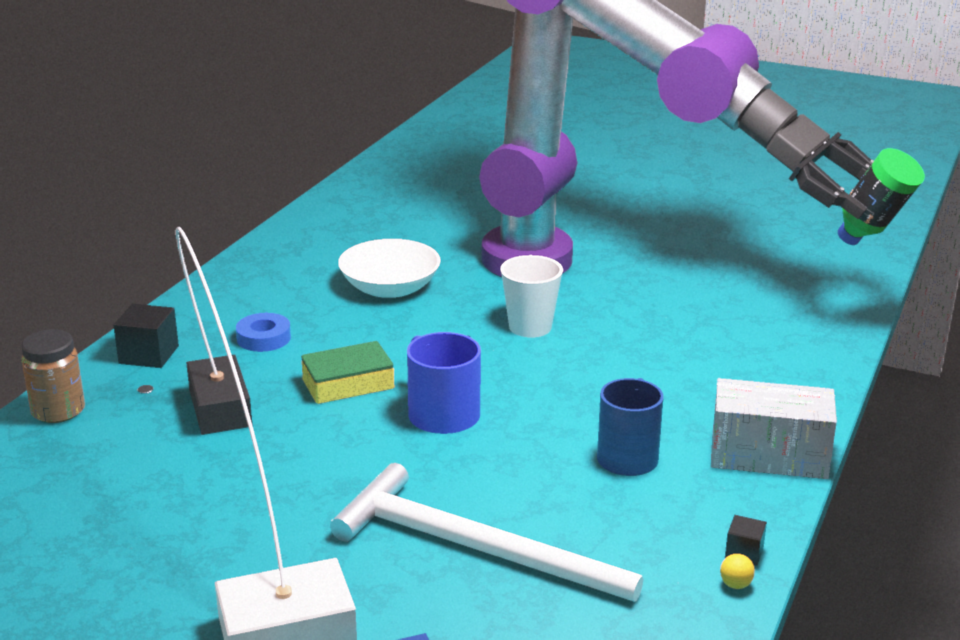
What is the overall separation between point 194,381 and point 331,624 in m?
0.443

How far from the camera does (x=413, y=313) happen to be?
181.2 centimetres

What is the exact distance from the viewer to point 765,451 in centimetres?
148.1

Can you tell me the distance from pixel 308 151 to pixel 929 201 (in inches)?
92.42

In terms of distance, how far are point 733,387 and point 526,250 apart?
1.553ft

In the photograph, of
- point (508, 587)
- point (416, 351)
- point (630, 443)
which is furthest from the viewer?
point (416, 351)

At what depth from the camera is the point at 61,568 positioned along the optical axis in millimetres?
1348

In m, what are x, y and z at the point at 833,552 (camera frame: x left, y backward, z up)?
(-0.625, -2.452, -0.411)

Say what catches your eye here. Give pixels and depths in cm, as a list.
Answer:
- box [773,428]: 146.6 cm
- sponge [347,372]: 161.0 cm

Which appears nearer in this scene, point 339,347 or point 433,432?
point 433,432

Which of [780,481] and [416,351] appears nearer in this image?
[780,481]

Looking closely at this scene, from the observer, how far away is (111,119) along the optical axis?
436.3cm

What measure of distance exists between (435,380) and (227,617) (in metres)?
0.402

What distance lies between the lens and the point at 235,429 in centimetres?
156.6

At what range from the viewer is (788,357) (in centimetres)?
171.3

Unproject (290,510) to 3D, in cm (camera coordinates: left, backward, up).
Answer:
(19.6, -143.2, -19.7)

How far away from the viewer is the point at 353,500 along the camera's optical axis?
140.6 cm

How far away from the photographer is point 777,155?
1.683 m
